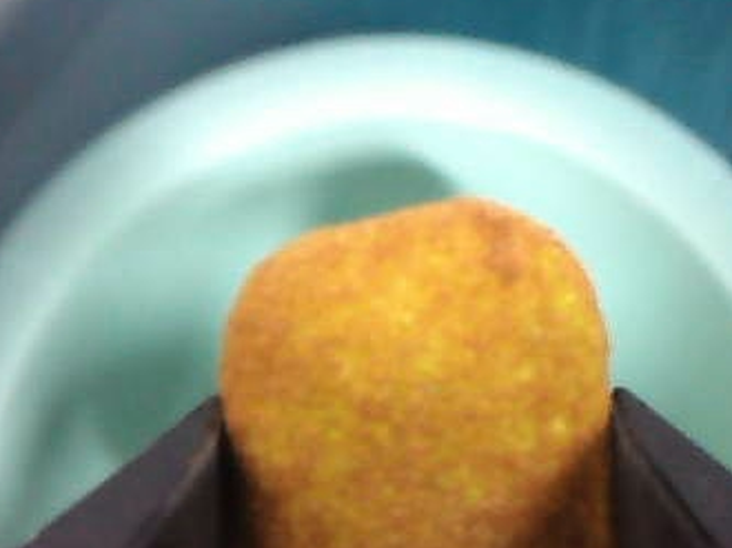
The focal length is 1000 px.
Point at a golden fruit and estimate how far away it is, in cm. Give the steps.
Location: (420, 471)
Edge pixels: (234, 454), (611, 454)
Apparent size = 611 - 234 = 377 px
Physical size: about 4.1 cm
Depth = focal length * physical size / apparent size = 1000 * 4.1 / 377 = 10.9 cm
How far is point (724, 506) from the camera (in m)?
0.092
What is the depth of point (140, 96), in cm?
19.7
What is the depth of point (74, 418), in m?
0.184
